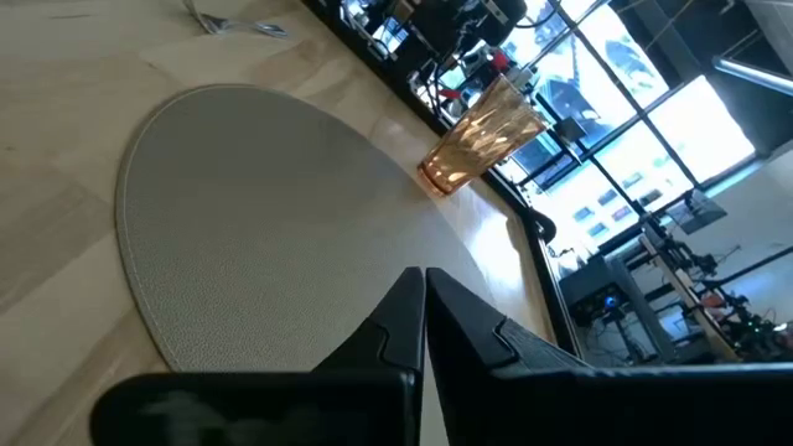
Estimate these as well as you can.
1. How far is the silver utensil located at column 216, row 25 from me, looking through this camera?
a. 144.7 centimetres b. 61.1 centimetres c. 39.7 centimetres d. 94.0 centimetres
c.
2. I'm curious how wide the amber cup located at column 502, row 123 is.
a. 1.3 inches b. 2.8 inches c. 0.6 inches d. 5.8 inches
b.
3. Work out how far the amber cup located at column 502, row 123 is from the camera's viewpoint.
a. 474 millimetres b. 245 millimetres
a.
